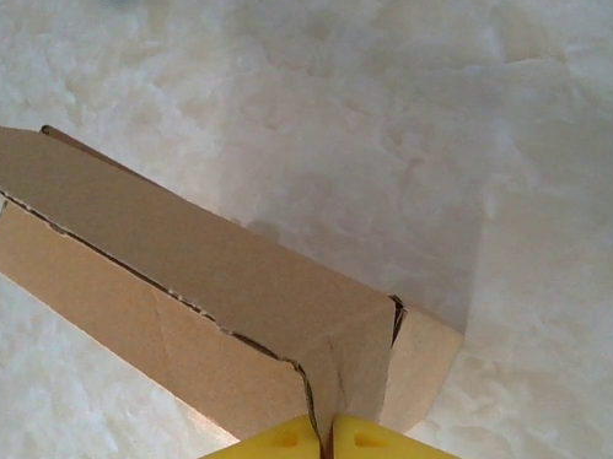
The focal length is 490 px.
As far as I can tell, the spot at pixel column 542, row 455 is 219 mm from the camera.
As far as I can tell, the spot at pixel column 595, row 227 is 235 mm from the camera.
As far as I can tell, the spot at pixel column 302, row 22 is 336 mm from the camera.
As far as I can tell, the spot at pixel column 263, row 4 is 354 mm from the camera.
As far as I can tell, the spot at pixel column 76, row 388 is 337 mm from the camera.
